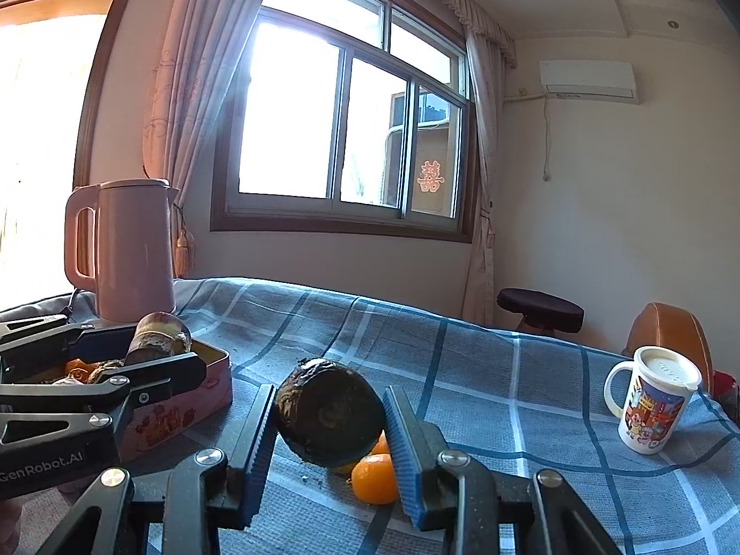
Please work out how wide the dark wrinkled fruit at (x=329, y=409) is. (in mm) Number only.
38
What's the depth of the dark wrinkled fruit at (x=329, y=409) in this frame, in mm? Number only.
103
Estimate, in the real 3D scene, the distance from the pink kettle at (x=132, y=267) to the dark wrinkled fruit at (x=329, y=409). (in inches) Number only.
17.8
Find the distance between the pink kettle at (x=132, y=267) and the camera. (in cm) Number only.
43.2
